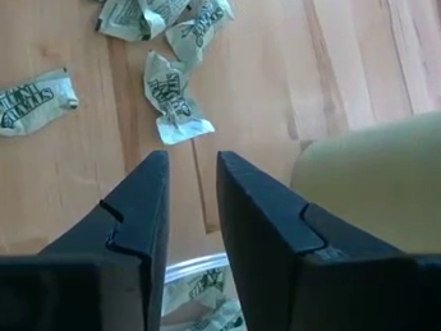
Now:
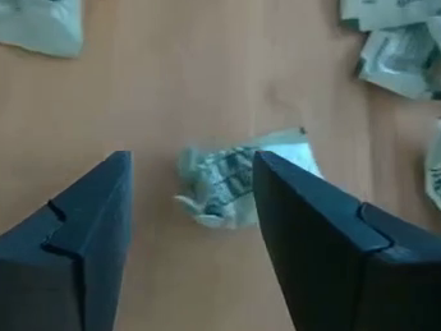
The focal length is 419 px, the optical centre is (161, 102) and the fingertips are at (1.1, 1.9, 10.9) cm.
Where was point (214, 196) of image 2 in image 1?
[6, 116]
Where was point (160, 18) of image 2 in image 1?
out of view
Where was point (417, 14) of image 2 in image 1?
out of view
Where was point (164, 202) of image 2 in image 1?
out of view
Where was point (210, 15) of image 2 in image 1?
out of view
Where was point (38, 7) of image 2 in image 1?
out of view
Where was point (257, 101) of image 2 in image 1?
[33, 54]
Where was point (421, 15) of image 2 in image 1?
out of view
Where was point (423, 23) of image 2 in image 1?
out of view
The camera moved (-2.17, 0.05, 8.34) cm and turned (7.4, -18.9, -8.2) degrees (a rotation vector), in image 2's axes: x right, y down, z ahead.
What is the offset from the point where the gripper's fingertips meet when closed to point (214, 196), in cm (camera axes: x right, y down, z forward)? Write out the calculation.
Match in image 1: (6, 116)
Lens distortion: small
Without the rotation = (6, 116) rotated by (-7.4, 18.9, 8.2) degrees = (146, 157)
Disparity in x = 146 - 214 = -68 px
Pixels from centre = 146 - 161 = -15 px
Depth = (focal length * move right - pixels from centre * move ahead) / disparity = (419 * (-2.17) - (-15) * 8.34) / (-68) = (-909.23 - (-125.1)) / (-68) = -784.13 / (-68) = 11.5 cm
Right of the camera = (x - centre x) * depth / focal length = (214 - 161) * 11.5 / 419 = 1.5 cm
Down from the camera = (y - centre y) * depth / focal length = (196 - 102) * 11.5 / 419 = 2.6 cm
Offset = (right, down, depth) - fingertips = (1.5, 2.6, 11.5) - (1.1, 1.9, 10.9) = (0.4, 0.7, 0.6) cm
If I closed now, would that point be between the fingertips? yes
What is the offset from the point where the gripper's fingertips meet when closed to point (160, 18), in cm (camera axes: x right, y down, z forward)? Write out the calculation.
Match in image 1: out of view, so can't triangulate
Estimated depth ~ 13.2 cm
Right of the camera = (x - centre x) * depth / focal length = (160 - 161) * 13.2 / 419 = 0.0 cm
Down from the camera = (y - centre y) * depth / focal length = (18 - 102) * 13.2 / 419 = -2.6 cm
Offset = (right, down, depth) - fingertips = (0.0, -2.6, 13.2) - (1.1, 1.9, 10.9) = (-1.1, -4.5, 2.3) cm
If I closed now, would that point be between the fingertips? no
